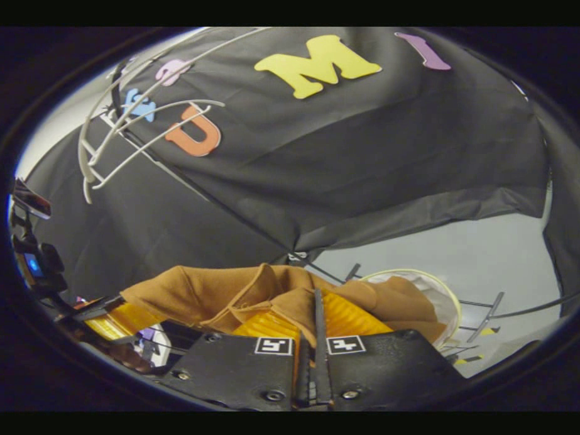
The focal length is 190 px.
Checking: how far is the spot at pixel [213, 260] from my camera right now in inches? 40.6 inches
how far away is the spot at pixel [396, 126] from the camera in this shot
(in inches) 21.6 inches
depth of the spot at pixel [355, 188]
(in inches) 35.6 inches
